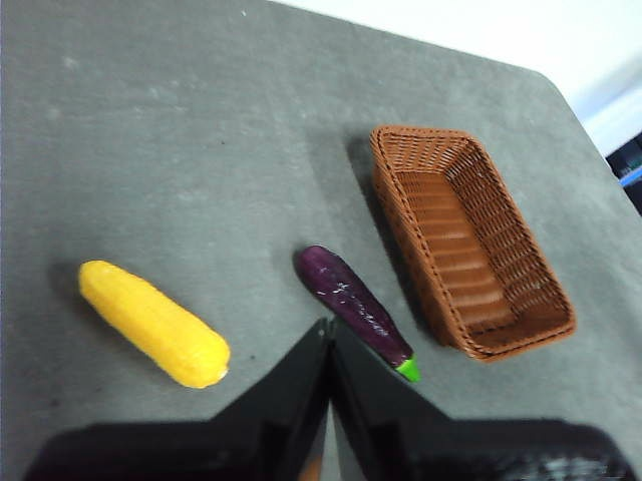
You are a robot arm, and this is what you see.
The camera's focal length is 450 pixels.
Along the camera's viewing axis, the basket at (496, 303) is 56cm out.
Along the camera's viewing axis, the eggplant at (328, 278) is 43cm out.
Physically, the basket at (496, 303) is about 29cm in length.
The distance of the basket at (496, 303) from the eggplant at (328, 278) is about 25cm.
